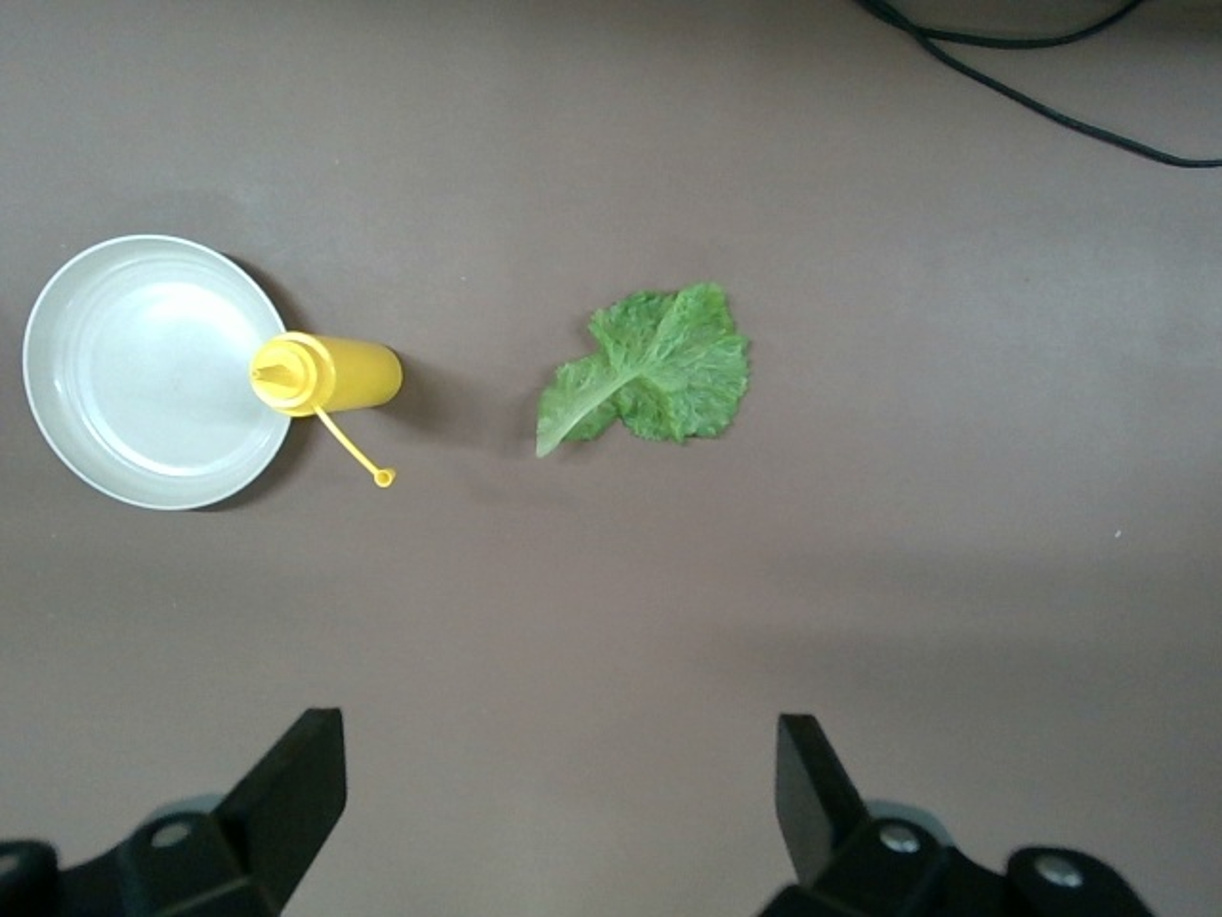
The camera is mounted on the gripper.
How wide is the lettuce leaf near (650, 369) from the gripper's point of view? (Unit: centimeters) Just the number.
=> 13.9
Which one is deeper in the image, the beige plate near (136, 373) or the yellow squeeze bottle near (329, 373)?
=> beige plate
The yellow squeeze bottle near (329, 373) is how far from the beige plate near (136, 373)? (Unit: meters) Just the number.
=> 0.238
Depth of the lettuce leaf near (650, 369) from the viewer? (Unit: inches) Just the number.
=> 20.9
